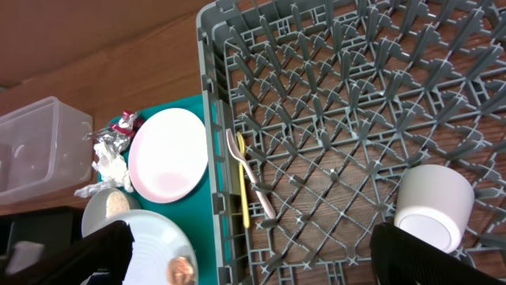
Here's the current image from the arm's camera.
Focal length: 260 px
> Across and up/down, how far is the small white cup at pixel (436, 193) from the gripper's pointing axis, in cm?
right by 19 cm, down by 9 cm
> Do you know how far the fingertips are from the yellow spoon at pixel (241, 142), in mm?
346 mm
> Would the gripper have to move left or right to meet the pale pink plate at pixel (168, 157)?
left
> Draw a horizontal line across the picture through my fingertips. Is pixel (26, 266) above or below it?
below
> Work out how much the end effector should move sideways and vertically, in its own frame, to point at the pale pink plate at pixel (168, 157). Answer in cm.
left by 17 cm, down by 17 cm
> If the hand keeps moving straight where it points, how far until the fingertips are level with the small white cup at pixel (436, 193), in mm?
149 mm
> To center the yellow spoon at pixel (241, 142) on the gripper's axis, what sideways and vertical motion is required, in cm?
left by 2 cm, down by 11 cm
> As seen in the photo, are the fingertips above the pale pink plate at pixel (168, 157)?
no
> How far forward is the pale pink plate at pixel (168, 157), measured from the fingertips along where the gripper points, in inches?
15 in
